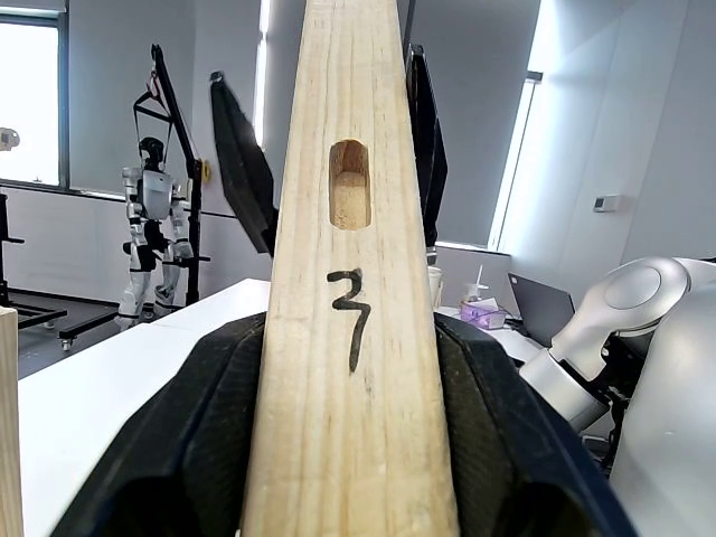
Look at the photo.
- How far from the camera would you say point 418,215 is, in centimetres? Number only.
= 9.6
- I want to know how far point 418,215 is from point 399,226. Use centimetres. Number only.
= 0.8
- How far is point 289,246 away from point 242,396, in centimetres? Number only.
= 4.0
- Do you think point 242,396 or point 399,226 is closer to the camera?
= point 242,396
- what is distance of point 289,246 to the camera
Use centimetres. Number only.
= 9.0
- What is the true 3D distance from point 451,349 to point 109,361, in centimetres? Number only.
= 72.7
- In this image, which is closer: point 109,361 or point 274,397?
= point 274,397
